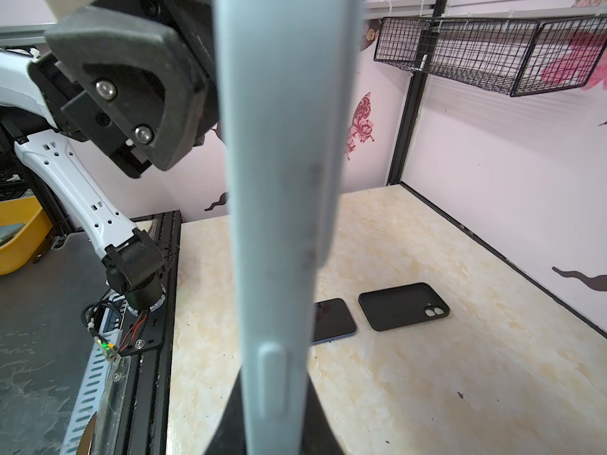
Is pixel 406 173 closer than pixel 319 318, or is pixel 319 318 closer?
pixel 319 318

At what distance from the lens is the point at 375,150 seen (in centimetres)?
86.8

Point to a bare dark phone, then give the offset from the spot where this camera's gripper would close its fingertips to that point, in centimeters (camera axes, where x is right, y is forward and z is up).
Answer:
[334, 321], offset (6.4, 37.7, -10.9)

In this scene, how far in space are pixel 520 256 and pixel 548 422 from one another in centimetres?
34.3

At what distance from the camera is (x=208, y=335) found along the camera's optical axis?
17.37 inches

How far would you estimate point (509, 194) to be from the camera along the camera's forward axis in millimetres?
636

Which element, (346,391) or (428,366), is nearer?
(346,391)

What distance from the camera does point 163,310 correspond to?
460mm

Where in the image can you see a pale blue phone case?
[281,198]

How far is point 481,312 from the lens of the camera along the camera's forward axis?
1.701ft

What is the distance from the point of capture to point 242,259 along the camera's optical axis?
0.119 feet

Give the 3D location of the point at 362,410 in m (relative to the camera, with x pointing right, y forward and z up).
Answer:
(0.078, 0.378, -0.237)

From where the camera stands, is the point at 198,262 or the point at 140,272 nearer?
the point at 140,272

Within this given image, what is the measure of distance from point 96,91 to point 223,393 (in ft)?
1.31

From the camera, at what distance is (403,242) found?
0.66 meters

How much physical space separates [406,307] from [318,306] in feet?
0.53

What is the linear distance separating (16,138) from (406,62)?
830 mm

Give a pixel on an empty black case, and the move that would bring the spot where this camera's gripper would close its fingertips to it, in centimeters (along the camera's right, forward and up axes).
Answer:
[403,306], offset (19.4, 41.6, -9.0)

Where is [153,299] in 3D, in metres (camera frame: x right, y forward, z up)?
(-0.276, 0.440, -0.123)

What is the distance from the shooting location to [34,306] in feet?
1.47
